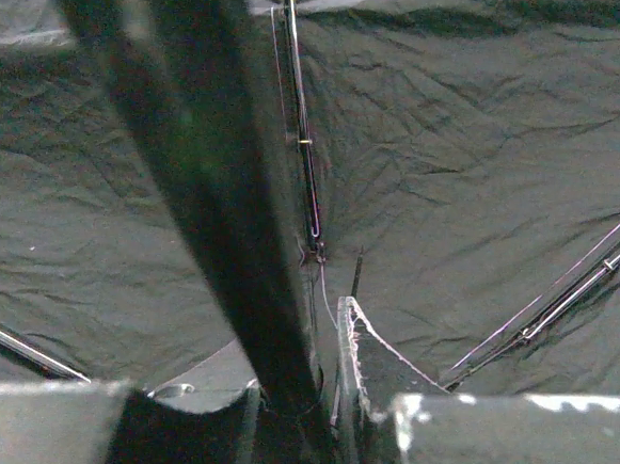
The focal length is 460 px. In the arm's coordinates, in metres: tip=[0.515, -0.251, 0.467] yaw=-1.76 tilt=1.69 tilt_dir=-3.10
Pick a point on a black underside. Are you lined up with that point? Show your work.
Black underside: at (486, 182)
Spot straight below the gripper: (321, 304)
Offset right in the picture ≈ 0.125 m
Offset up in the picture ≈ -0.107 m (measured parallel to the ground, though from here the point appears above the landing spot)
Picture right, in the arm's axes = (cos(yaw), sin(yaw)) = (cos(-1.76), sin(-1.76)) = (-0.188, -0.982)
Picture up, in the arm's axes = (-sin(yaw), cos(yaw)) = (0.982, -0.188)
Move = offset right × picture right + offset up × picture up = 0.125 × (-0.188, -0.982) + (-0.107) × (0.982, -0.188) = (-0.129, -0.103) m
New position = tip + move = (0.515, -0.251) + (-0.129, -0.103) = (0.386, -0.354) m
Length of the move = √((-0.129)² + (-0.103)²) = 0.165 m
Lined up (within 0.02 m)? 0.165 ≥ 0.02, so no
